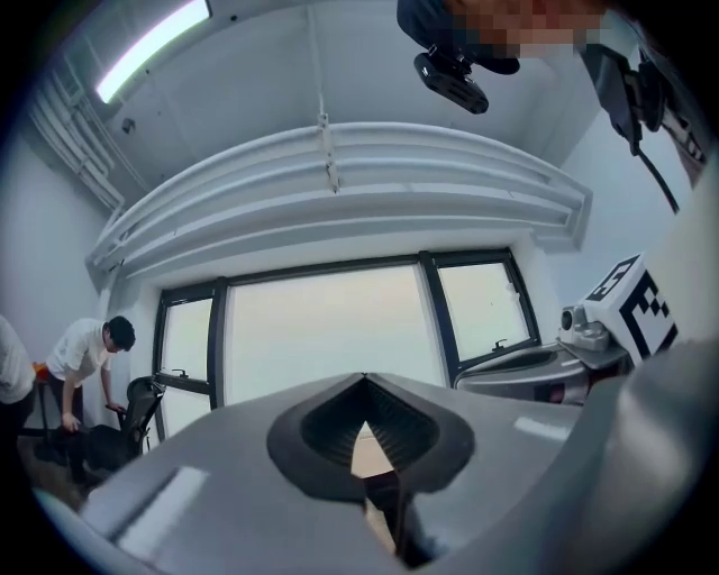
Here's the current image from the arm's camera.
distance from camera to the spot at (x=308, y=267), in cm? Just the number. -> 121.5
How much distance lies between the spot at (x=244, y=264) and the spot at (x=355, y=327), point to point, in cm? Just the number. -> 90.7
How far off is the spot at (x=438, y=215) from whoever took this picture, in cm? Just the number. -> 104.3
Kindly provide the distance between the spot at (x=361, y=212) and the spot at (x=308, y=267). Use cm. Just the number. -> 54.7
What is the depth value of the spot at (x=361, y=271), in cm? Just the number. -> 125.9
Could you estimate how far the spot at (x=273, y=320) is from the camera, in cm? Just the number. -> 113.8
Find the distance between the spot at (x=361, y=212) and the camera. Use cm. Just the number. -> 103.2
